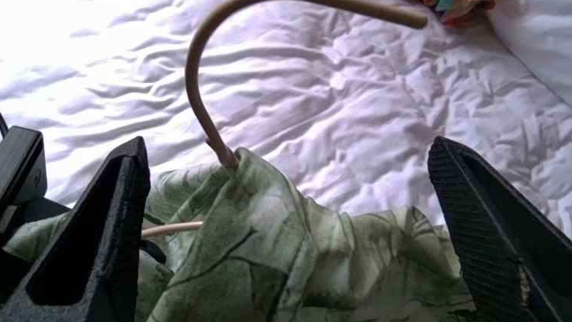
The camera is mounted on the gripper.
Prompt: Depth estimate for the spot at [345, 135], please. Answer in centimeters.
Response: 75.5

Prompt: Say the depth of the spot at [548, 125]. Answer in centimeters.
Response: 85.2

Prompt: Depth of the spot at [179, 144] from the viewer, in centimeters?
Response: 69.1

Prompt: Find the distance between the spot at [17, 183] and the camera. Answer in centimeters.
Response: 24.3

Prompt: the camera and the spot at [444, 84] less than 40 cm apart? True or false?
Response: false

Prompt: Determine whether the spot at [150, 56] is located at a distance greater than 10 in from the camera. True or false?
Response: true

